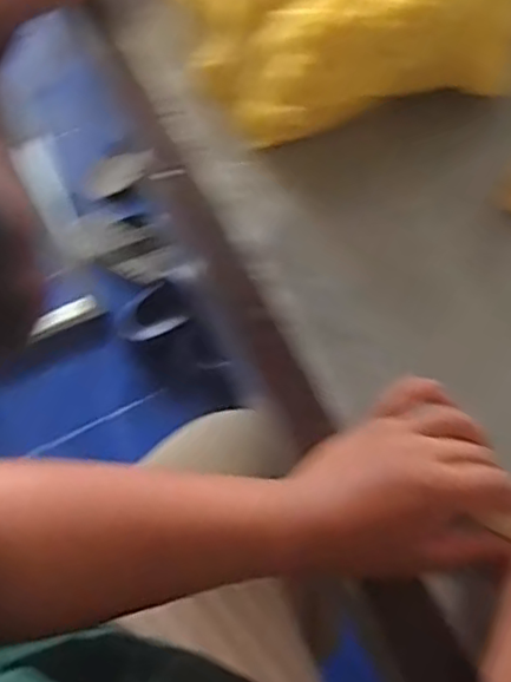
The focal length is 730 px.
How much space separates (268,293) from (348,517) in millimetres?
187

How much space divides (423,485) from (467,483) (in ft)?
0.085

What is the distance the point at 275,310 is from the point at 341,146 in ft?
0.526

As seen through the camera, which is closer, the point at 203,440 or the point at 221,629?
the point at 221,629

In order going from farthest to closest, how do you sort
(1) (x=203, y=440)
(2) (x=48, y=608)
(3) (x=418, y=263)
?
(1) (x=203, y=440) → (3) (x=418, y=263) → (2) (x=48, y=608)

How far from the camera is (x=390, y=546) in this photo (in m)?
0.443

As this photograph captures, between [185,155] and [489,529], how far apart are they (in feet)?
1.224

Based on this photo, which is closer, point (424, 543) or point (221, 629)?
point (424, 543)

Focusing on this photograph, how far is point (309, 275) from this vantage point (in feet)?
1.827

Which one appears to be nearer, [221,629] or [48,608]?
[48,608]

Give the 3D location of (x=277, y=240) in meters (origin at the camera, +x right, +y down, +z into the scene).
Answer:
(0.018, -0.082, 0.571)

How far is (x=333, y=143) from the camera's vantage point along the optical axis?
59.9 cm

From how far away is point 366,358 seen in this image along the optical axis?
0.538 meters

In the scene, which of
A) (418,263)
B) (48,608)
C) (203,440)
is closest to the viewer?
(48,608)

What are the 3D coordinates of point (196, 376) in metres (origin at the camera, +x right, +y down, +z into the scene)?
(-0.097, 0.052, 1.216)

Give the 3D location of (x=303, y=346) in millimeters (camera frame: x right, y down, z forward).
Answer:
(36, 1, 544)

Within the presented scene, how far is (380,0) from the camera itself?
46.8cm

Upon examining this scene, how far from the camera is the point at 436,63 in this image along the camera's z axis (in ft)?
1.725

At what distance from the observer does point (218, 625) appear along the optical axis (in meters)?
0.588

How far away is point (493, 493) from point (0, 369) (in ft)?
3.408

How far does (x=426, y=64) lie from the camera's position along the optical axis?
52.4 centimetres

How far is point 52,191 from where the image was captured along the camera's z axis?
1.241 m

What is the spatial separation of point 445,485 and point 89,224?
38.91 inches
